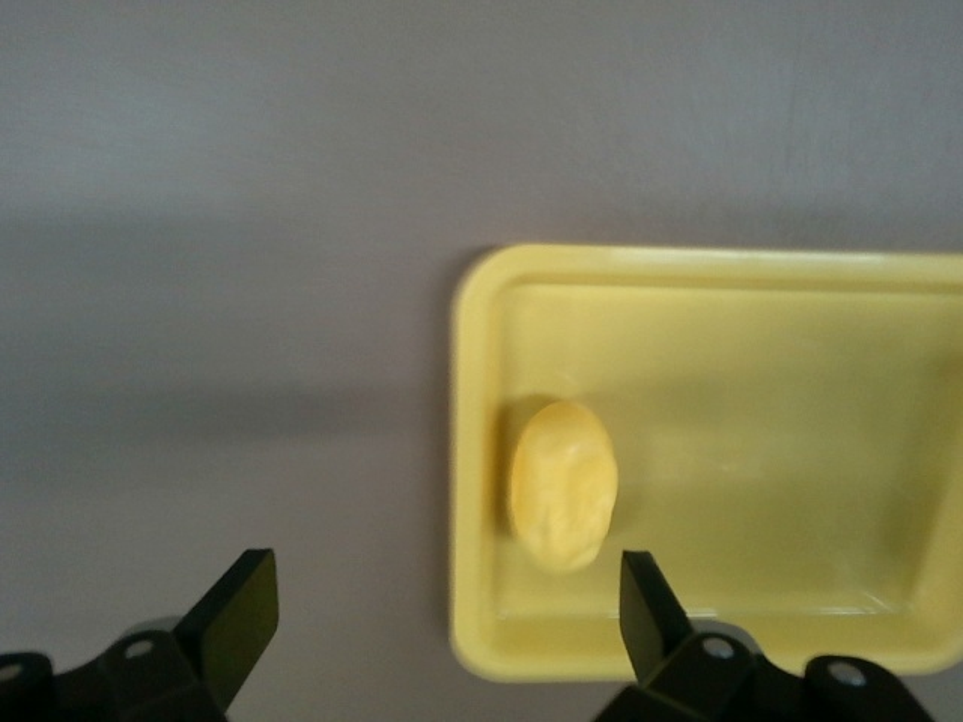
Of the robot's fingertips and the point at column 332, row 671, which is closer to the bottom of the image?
the point at column 332, row 671

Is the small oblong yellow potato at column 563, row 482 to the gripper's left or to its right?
right

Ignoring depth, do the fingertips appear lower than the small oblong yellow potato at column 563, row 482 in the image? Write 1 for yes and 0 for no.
1

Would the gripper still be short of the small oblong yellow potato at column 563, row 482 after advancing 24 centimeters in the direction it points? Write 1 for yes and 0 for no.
0

